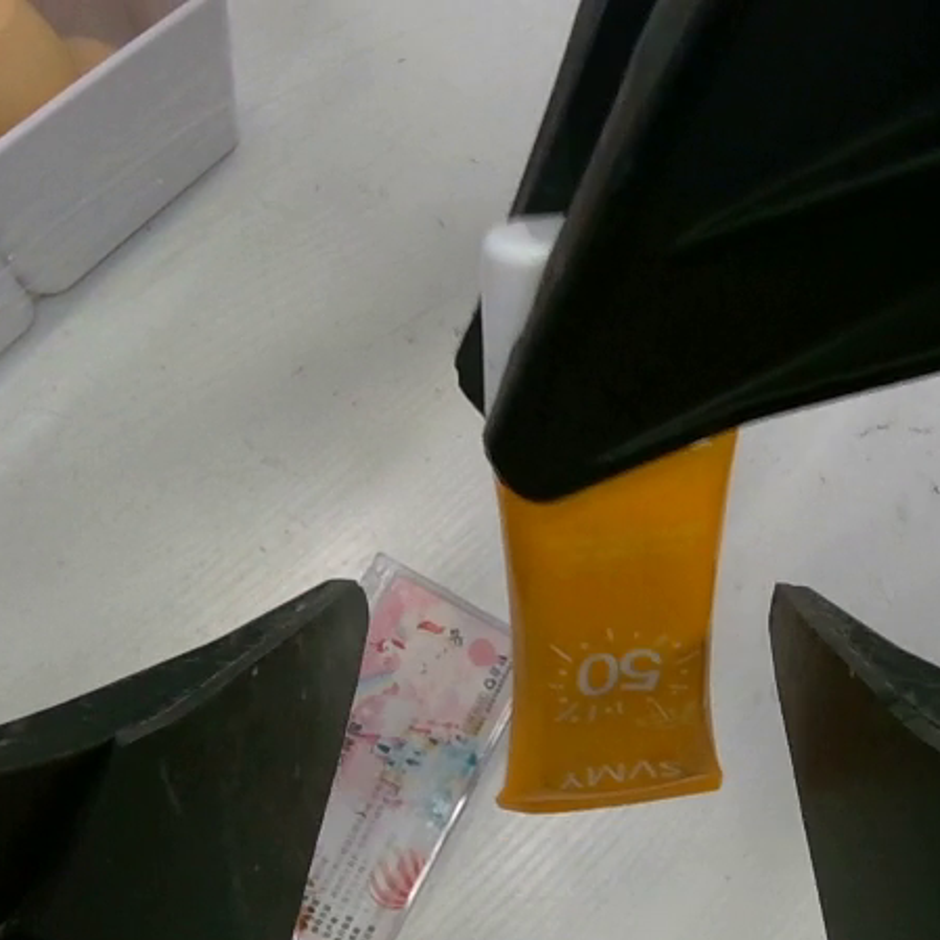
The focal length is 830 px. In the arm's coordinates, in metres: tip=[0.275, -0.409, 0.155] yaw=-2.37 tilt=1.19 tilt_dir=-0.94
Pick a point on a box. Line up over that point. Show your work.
Box: pixel (97, 147)
Going straight down, the gripper lands at: (563, 602)
Offset right in the image ≈ -0.113 m
Offset up in the image ≈ 0.132 m
Image right, in the arm's axes = (cos(yaw), sin(yaw)) = (cos(-2.37), sin(-2.37)) = (-0.717, -0.697)
Image up, in the arm's axes = (-sin(yaw), cos(yaw)) = (0.697, -0.717)
Move = offset right × image right + offset up × image up = -0.113 × (-0.717, -0.697) + 0.132 × (0.697, -0.717) = (0.173, -0.016) m
Target = tip + move = (0.275, -0.409) + (0.173, -0.016) = (0.448, -0.425) m
Length of the move = √(0.173² + (-0.016)²) = 0.174 m
Lined up before the move (within 0.02 m)? 0.174 ≥ 0.02, so no
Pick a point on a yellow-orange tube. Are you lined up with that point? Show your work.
Yellow-orange tube: pixel (610, 608)
Going straight down, the gripper lands at: (563, 602)
Offset right in the image ≈ -0.003 m
Offset up in the image ≈ -0.007 m
Image right, in the arm's axes = (cos(yaw), sin(yaw)) = (cos(-2.37), sin(-2.37)) = (-0.717, -0.697)
Image up, in the arm's axes = (-sin(yaw), cos(yaw)) = (0.697, -0.717)
Move = offset right × image right + offset up × image up = -0.003 × (-0.717, -0.697) + (-0.007) × (0.697, -0.717) = (-0.003, 0.007) m
Target = tip + move = (0.275, -0.409) + (-0.003, 0.007) = (0.272, -0.402) m
Length of the move = √((-0.003)² + 0.007²) = 0.008 m
Lined up (within 0.02 m)? 0.008 < 0.02, so yes
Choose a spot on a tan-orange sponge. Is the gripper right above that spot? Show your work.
Tan-orange sponge: pixel (3, 63)
Going straight down, the gripper lands at: (563, 602)
Offset right in the image ≈ -0.127 m
Offset up in the image ≈ 0.132 m
Image right, in the arm's axes = (cos(yaw), sin(yaw)) = (cos(-2.37), sin(-2.37)) = (-0.717, -0.697)
Image up, in the arm's axes = (-sin(yaw), cos(yaw)) = (0.697, -0.717)
Move = offset right × image right + offset up × image up = -0.127 × (-0.717, -0.697) + 0.132 × (0.697, -0.717) = (0.183, -0.006) m
Target = tip + move = (0.275, -0.409) + (0.183, -0.006) = (0.458, -0.415) m
Length of the move = √(0.183² + (-0.006)²) = 0.183 m
Lined up (within 0.02 m)? 0.183 ≥ 0.02, so no
